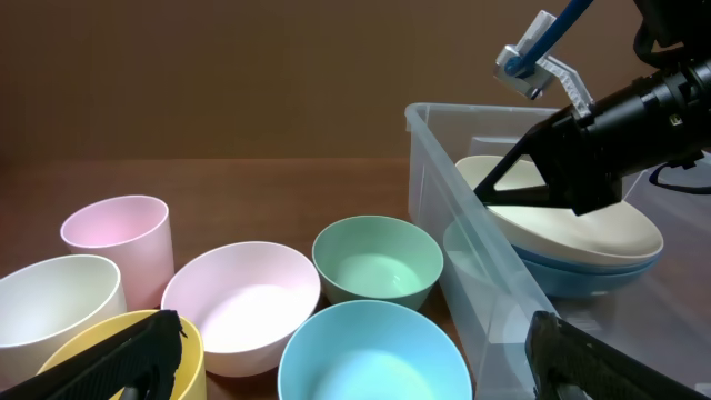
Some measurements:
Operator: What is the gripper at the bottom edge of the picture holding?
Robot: Nothing that can be seen.
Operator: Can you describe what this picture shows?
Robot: Pastel cups and bowls sit on a brown table beside a clear plastic bin with stacked dishes in it, while a black robot arm reaches over the bin.
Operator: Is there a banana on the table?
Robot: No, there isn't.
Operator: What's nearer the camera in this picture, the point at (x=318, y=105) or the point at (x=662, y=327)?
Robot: The point at (x=662, y=327), by the look of it.
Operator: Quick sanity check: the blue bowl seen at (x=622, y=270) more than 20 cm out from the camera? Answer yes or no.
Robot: Yes.
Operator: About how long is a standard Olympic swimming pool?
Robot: An Olympic swimming pool is 50 metres long.
